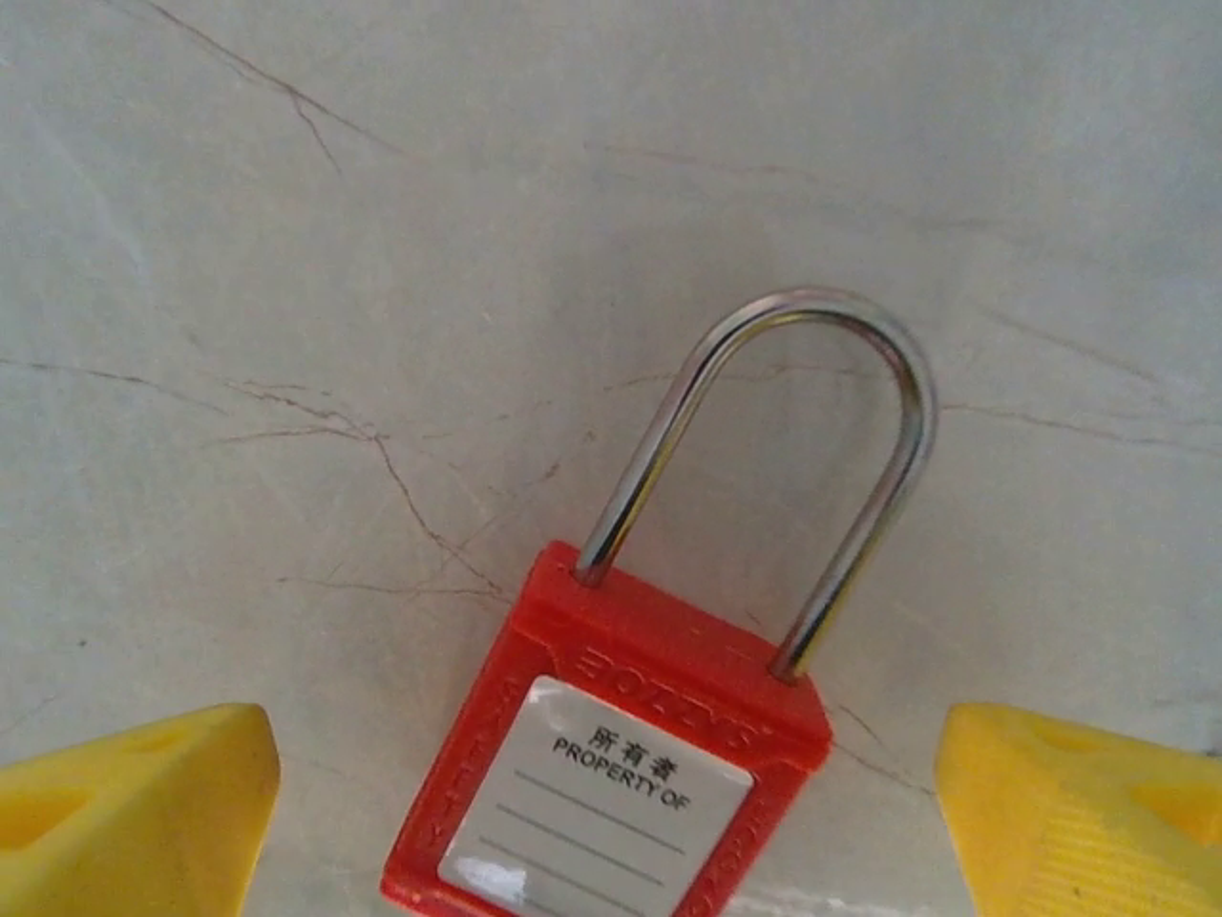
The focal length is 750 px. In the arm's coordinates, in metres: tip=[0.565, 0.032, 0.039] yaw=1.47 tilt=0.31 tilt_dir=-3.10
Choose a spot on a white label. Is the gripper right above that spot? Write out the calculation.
White label: pixel (600, 812)
Spot straight below the gripper: (606, 744)
Error right in the picture ≈ -0.001 m
Error up in the picture ≈ -0.004 m
Picture right, in the arm's axes = (cos(yaw), sin(yaw)) = (cos(1.47), sin(1.47)) = (0.101, 0.995)
Picture up, in the arm's axes = (-sin(yaw), cos(yaw)) = (-0.995, 0.101)
Move = error right · picture right + error up · picture up = -0.001 · (0.101, 0.995) + (-0.004) · (-0.995, 0.101) = (0.004, -0.001) m
New position = tip + move = (0.565, 0.032) + (0.004, -0.001) = (0.569, 0.031) m
Length of the move = √(0.004² + (-0.001)²) = 0.004 m
Lined up (within 0.02 m)? 0.004 < 0.02, so yes
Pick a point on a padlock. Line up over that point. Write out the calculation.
Padlock: pixel (631, 749)
Spot straight below the gripper: (606, 744)
Error right in the picture ≈ 0.003 m
Error up in the picture ≈ 0.004 m
Picture right, in the arm's axes = (cos(yaw), sin(yaw)) = (cos(1.47), sin(1.47)) = (0.101, 0.995)
Picture up, in the arm's axes = (-sin(yaw), cos(yaw)) = (-0.995, 0.101)
Move = error right · picture right + error up · picture up = 0.003 · (0.101, 0.995) + 0.004 · (-0.995, 0.101) = (-0.004, 0.003) m
New position = tip + move = (0.565, 0.032) + (-0.004, 0.003) = (0.561, 0.035) m
Length of the move = √((-0.004)² + 0.003²) = 0.005 m
Lined up before moving (within 0.02 m)? 0.005 < 0.02, so yes
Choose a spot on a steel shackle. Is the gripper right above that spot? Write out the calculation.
Steel shackle: pixel (812, 304)
Spot straight below the gripper: (606, 744)
Error right in the picture ≈ 0.026 m
Error up in the picture ≈ 0.054 m
Picture right, in the arm's axes = (cos(yaw), sin(yaw)) = (cos(1.47), sin(1.47)) = (0.101, 0.995)
Picture up, in the arm's axes = (-sin(yaw), cos(yaw)) = (-0.995, 0.101)
Move = error right · picture right + error up · picture up = 0.026 · (0.101, 0.995) + 0.054 · (-0.995, 0.101) = (-0.051, 0.031) m
New position = tip + move = (0.565, 0.032) + (-0.051, 0.031) = (0.514, 0.063) m
Length of the move = √((-0.051)² + 0.031²) = 0.060 m
Lined up (within 0.02 m)? 0.060 ≥ 0.02, so no
